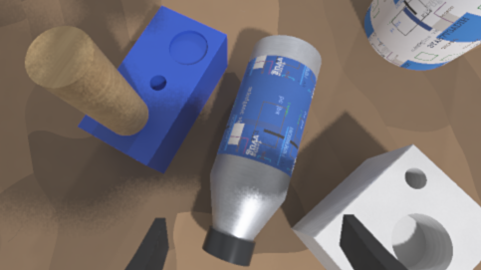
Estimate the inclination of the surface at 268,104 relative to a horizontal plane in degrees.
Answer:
7°
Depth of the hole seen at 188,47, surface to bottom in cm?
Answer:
0.3 centimeters
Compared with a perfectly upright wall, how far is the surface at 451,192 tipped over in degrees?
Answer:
90°
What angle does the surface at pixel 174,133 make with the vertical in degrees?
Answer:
0°
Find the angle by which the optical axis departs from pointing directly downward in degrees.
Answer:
15°
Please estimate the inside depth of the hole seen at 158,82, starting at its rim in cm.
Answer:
1.1 centimeters
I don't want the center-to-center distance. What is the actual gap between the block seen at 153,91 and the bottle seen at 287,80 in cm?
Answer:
1.8 centimeters
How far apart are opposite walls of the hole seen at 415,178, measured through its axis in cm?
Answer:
1.1 centimeters
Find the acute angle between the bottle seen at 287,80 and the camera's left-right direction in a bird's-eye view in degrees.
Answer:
73°
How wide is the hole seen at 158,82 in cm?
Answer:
1.1 centimeters
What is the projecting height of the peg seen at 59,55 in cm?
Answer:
6.7 centimeters
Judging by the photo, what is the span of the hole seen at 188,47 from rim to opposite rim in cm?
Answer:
2.6 centimeters
